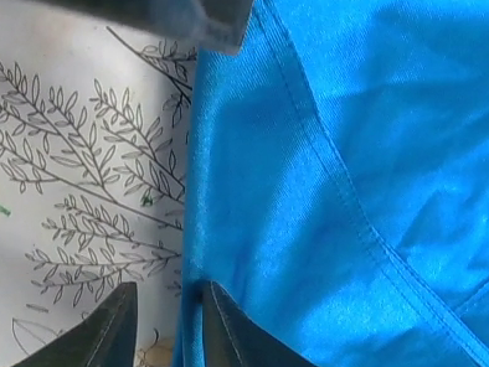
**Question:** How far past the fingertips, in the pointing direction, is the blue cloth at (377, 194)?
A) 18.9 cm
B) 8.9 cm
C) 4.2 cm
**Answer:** C

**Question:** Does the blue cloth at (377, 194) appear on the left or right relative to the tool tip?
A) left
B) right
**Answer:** B

